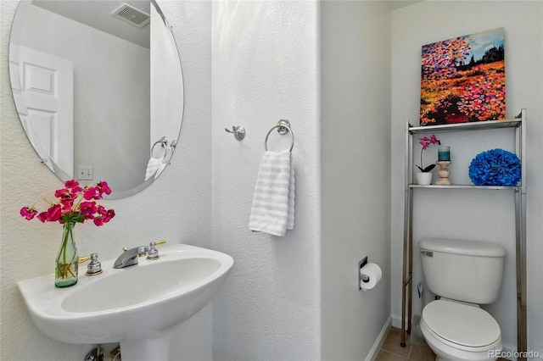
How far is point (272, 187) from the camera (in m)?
1.07
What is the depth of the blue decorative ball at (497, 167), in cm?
151.8
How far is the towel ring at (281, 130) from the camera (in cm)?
112.7
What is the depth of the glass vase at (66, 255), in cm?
80.4
